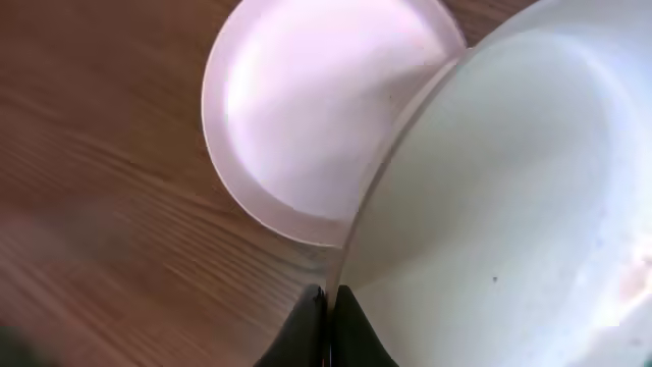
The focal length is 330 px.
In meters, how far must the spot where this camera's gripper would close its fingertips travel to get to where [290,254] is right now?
0.174

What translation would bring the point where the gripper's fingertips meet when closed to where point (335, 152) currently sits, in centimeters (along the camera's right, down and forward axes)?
(0.7, -5.7, 14.6)

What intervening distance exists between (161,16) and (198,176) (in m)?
0.134

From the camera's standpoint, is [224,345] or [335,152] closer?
[335,152]

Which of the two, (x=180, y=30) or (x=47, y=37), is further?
(x=47, y=37)

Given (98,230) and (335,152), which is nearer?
(335,152)

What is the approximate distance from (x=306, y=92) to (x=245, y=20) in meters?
0.068

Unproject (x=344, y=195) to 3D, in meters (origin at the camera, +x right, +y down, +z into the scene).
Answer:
(0.013, 0.008, 0.244)

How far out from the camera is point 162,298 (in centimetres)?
30.9

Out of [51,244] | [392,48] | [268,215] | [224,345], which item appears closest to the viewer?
[392,48]

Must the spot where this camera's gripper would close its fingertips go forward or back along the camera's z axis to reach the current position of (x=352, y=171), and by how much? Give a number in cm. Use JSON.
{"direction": "forward", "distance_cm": 14.5}

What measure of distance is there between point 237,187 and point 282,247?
2.35 inches

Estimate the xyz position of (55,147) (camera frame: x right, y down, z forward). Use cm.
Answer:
(-26.7, -3.7, 32.1)

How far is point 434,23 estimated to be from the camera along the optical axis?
8.30 inches

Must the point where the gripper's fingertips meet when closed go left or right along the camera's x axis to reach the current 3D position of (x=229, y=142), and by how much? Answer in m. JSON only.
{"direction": "left", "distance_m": 0.077}

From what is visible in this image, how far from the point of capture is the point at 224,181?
0.259 m

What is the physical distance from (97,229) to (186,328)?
131mm

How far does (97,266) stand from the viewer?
32.7 centimetres

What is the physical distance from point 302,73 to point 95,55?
199 mm

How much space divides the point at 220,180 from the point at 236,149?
3.2 cm

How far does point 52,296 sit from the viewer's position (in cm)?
35.2

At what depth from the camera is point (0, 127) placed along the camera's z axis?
338 millimetres

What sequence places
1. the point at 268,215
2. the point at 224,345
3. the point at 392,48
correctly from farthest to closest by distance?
the point at 224,345, the point at 268,215, the point at 392,48

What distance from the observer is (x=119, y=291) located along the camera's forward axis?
12.72 inches

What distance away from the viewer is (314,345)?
0.063 m

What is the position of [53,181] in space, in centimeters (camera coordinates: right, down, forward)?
(-27.5, -0.3, 32.8)

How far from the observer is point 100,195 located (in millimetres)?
313
